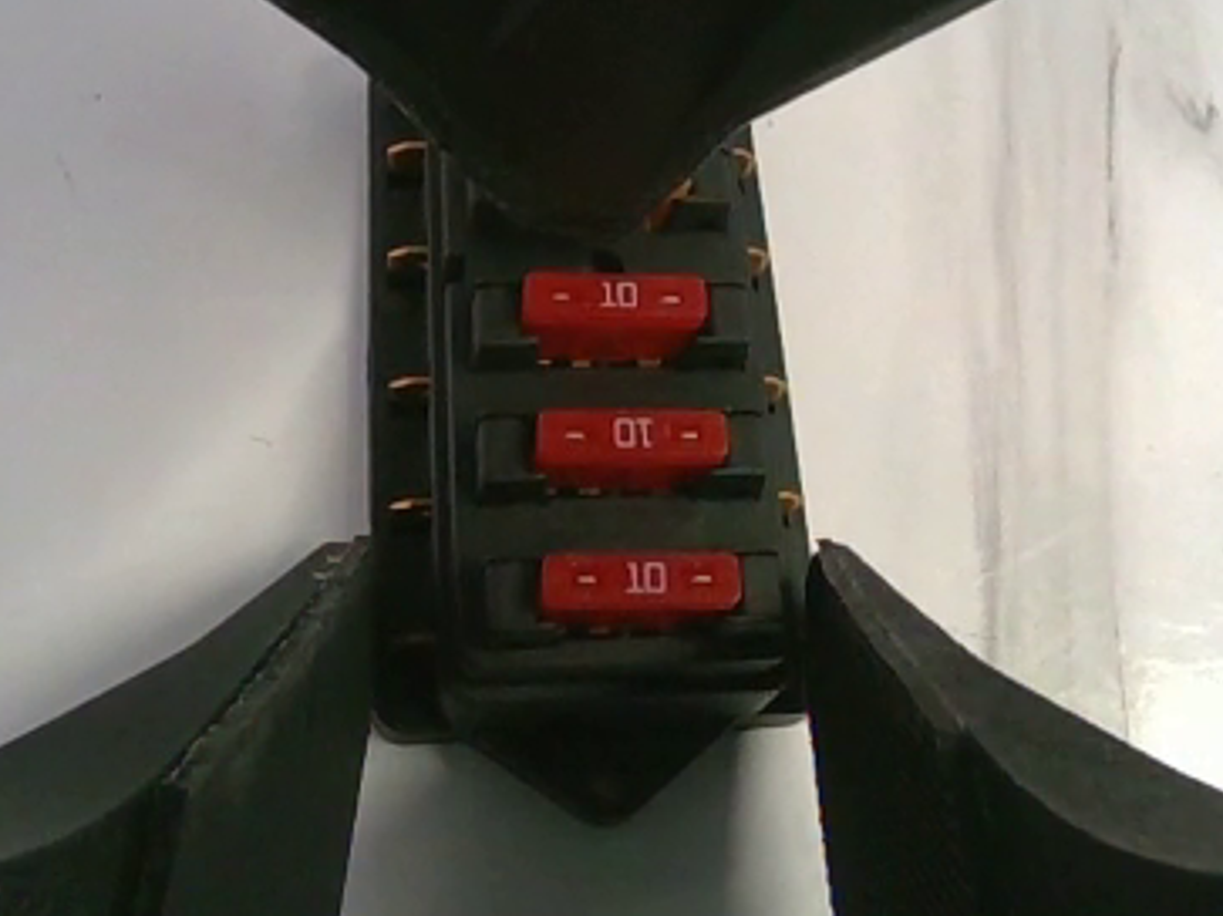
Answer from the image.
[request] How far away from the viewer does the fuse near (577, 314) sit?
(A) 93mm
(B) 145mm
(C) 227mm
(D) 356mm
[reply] (B)
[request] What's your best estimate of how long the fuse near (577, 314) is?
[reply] 21mm
